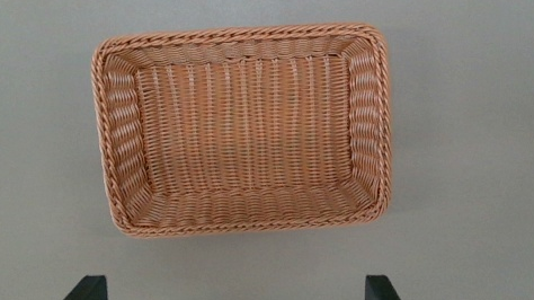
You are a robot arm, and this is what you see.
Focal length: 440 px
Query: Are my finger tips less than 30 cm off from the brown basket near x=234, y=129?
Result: Nope.
